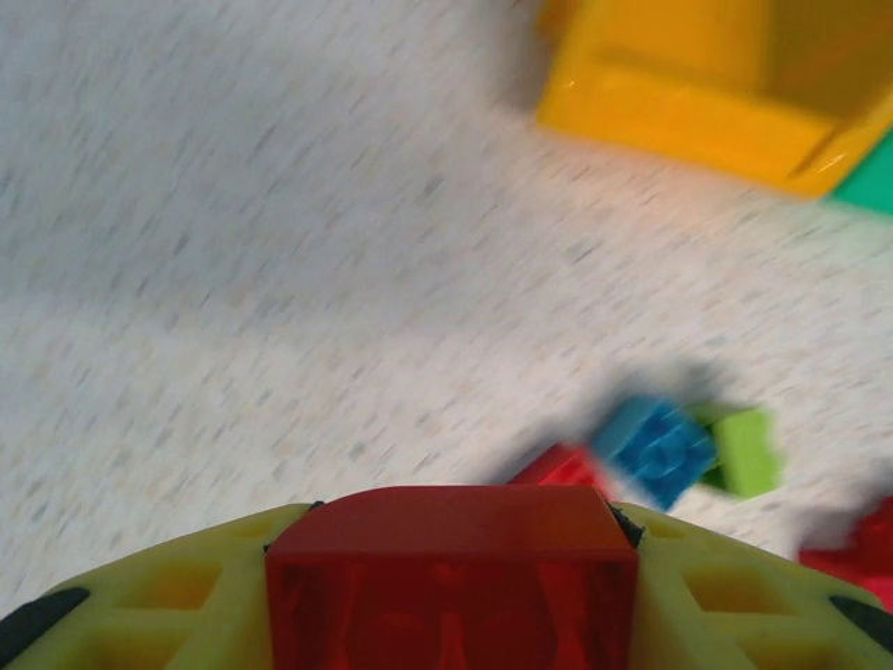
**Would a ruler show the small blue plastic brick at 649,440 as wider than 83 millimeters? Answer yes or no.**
no

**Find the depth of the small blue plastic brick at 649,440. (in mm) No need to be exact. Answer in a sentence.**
From the look of it, the small blue plastic brick at 649,440 is 198 millimeters from the camera.

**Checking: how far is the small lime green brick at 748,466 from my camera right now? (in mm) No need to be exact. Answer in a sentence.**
Relative to the camera, the small lime green brick at 748,466 sits at a depth of 195 millimeters.

